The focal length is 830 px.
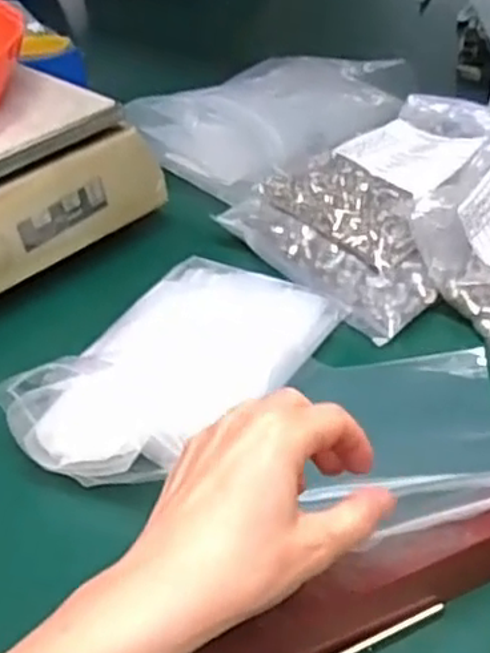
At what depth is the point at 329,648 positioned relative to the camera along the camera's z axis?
0.368 meters

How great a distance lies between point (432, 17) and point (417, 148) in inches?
26.89

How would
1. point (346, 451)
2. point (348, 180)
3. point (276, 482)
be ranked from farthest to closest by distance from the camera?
point (348, 180) > point (346, 451) > point (276, 482)

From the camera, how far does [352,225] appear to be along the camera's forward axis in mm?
583

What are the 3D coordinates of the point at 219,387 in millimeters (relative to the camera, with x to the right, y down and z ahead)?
(-15, 36, 485)

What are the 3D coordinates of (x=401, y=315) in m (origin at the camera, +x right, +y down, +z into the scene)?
(0.104, -0.007, 0.551)

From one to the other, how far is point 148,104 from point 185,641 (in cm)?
60.3

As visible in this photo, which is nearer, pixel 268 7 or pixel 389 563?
pixel 389 563

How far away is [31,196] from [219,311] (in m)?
0.168

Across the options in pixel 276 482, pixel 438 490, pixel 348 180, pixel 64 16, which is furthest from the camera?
pixel 64 16

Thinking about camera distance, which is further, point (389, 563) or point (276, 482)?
point (389, 563)

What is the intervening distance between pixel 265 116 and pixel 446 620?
1.646 ft

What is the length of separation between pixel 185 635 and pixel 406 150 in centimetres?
45.7

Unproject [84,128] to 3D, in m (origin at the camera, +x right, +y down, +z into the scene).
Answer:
(-0.113, -0.139, 0.614)

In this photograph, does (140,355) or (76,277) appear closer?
(140,355)

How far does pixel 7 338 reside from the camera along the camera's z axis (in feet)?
1.957

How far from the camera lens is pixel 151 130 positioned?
75.5 cm

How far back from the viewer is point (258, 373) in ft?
1.615

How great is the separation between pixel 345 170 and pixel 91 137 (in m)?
0.185

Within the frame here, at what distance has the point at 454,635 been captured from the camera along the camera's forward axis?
0.370 m

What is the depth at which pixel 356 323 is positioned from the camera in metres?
0.563

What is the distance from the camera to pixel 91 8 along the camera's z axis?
1.300m

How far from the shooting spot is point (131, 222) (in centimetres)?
67.3
